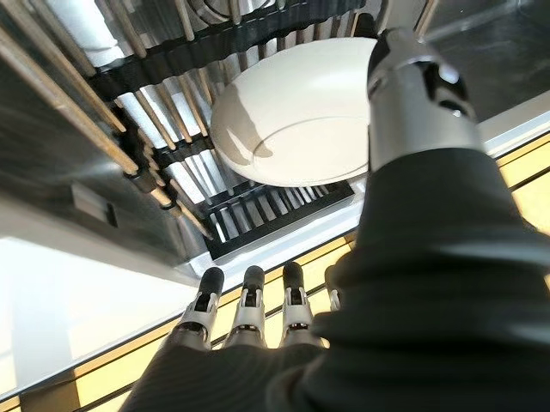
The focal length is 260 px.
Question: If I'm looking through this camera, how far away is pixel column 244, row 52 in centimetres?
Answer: 20.0 centimetres

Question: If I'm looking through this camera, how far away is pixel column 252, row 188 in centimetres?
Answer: 39.0 centimetres

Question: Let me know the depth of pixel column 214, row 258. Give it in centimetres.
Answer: 36.5 centimetres

